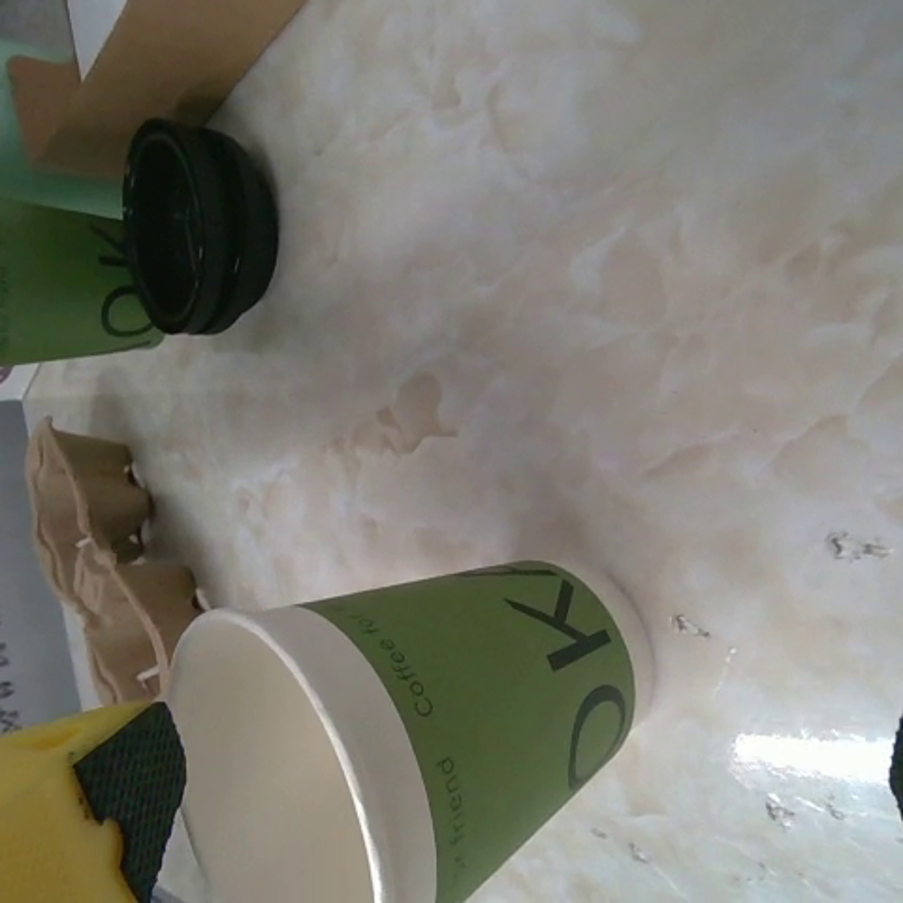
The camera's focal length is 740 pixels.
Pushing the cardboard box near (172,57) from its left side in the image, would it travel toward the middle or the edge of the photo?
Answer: the middle
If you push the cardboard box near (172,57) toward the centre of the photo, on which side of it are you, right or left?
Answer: left
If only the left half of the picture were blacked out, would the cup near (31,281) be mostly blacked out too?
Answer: yes
